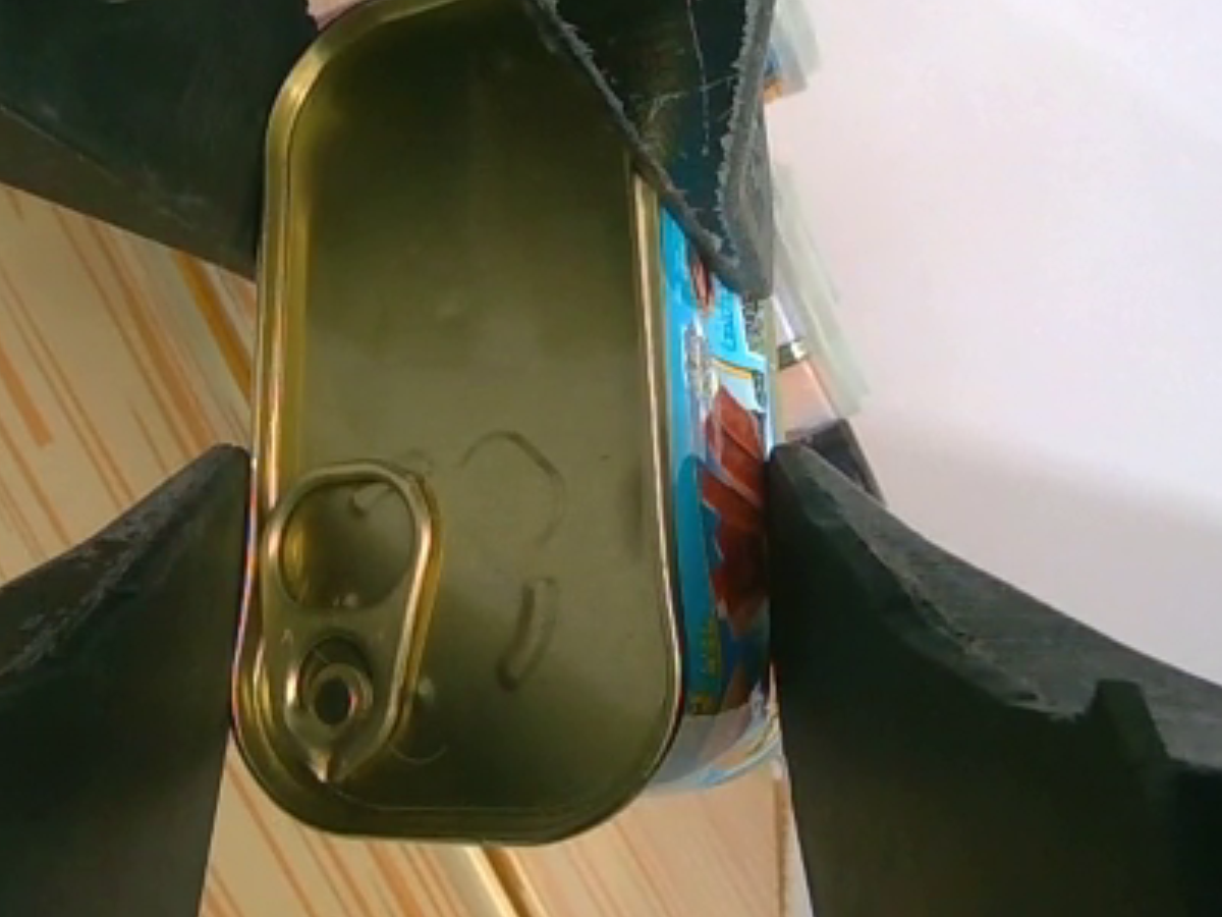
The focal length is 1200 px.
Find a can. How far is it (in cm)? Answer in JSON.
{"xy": [508, 612], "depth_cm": 12.5}
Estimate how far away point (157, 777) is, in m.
0.102
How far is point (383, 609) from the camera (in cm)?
12.8
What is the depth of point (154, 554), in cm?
10.5
